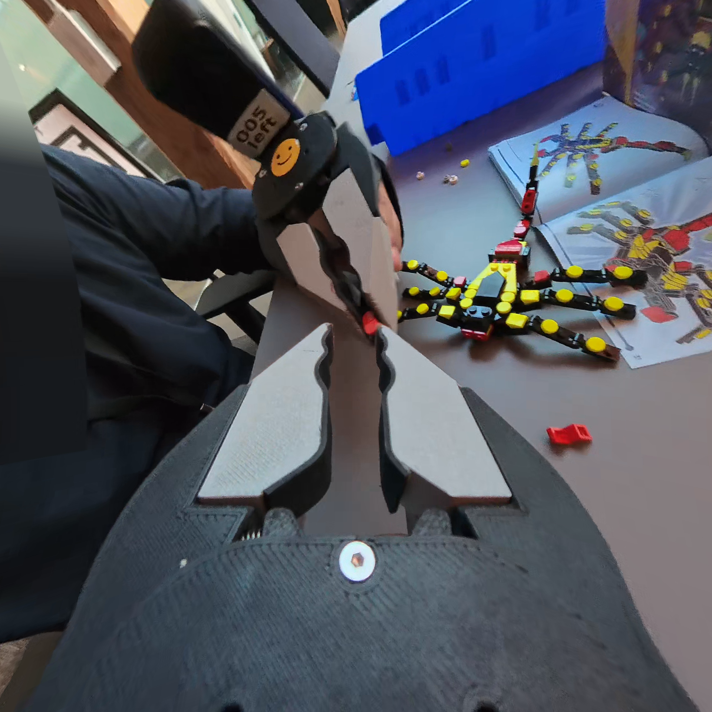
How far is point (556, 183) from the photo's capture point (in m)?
0.231

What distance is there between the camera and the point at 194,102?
6.14 inches

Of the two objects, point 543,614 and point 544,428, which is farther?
point 544,428

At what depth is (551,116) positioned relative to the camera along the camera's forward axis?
29.6 centimetres

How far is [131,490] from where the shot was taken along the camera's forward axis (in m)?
0.281

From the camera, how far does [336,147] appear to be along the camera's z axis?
180 millimetres

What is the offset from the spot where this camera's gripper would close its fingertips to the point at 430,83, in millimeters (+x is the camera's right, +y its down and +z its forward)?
(84, -291, 182)

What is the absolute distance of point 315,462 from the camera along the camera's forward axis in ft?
0.232

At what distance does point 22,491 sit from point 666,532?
1.270ft

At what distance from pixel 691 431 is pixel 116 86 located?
50.54 inches

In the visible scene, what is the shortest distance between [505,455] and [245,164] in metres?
1.221

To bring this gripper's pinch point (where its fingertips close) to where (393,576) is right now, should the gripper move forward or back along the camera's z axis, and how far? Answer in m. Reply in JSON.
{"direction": "back", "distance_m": 0.105}

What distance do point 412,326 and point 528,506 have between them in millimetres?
187

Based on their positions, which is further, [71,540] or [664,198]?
[71,540]

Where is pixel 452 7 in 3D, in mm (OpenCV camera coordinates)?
(134, -482, 413)

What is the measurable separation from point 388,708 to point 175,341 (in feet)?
1.199

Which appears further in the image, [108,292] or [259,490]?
[108,292]

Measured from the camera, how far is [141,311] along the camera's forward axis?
324 mm

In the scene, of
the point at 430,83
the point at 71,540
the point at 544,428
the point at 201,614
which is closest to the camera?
the point at 201,614

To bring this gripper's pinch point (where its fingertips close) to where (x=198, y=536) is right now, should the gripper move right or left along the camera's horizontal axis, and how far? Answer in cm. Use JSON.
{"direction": "left", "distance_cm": 2.9}

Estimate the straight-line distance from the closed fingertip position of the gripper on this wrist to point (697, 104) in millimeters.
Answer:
262

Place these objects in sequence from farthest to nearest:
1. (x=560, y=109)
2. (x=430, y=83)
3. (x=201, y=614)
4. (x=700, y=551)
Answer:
(x=430, y=83), (x=560, y=109), (x=700, y=551), (x=201, y=614)

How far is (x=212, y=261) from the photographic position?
0.420 metres

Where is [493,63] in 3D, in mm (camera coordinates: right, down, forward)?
(144, -307, 314)

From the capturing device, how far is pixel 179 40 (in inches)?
5.21

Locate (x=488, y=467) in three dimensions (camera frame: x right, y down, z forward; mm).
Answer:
(31, 26, 70)

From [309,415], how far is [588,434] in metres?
0.146
